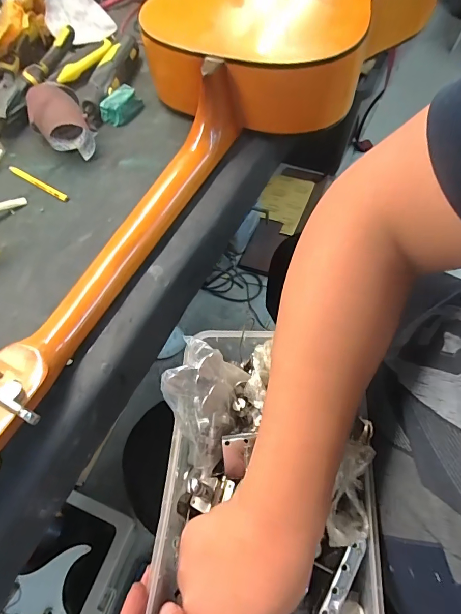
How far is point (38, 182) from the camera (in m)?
0.464
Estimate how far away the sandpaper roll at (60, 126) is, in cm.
49.7
